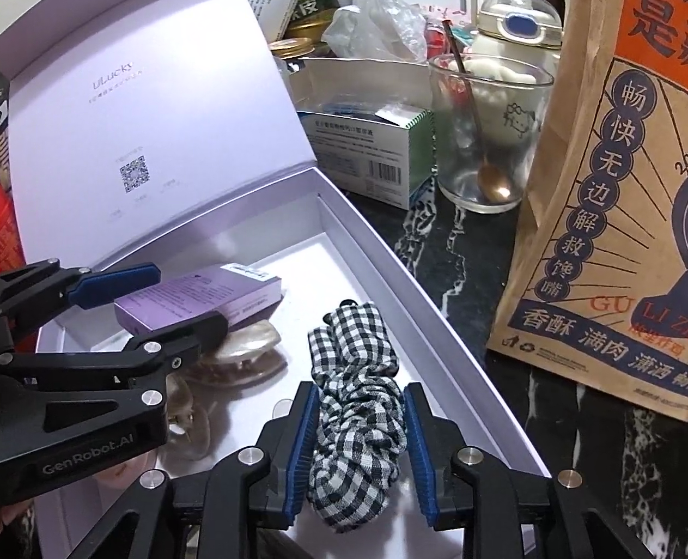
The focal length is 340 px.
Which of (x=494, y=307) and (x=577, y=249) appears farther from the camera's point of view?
(x=494, y=307)

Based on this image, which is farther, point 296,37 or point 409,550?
point 296,37

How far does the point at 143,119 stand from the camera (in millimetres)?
176

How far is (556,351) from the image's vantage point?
13.8 cm

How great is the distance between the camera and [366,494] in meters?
0.078

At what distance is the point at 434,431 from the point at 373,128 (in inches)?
7.73

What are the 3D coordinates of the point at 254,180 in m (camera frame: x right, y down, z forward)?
(-0.055, -0.061, 0.196)

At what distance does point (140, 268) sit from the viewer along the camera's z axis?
0.164m

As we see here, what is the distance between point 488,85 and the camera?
0.196 metres

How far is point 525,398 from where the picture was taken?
0.149 m

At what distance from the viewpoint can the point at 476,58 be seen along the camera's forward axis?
0.720ft

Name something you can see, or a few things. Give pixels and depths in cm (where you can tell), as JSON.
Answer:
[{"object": "tall paper bag", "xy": [667, 176]}, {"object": "black-and-white checkered scrunchie", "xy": [357, 367], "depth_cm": 11.4}]

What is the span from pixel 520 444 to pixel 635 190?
91mm

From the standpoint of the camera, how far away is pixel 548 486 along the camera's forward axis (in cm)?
5.9

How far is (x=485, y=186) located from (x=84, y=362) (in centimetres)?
26.6

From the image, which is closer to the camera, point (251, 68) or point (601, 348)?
point (601, 348)

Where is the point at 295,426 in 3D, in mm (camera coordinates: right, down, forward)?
(-14, 41, 87)

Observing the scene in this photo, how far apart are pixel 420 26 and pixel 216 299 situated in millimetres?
289
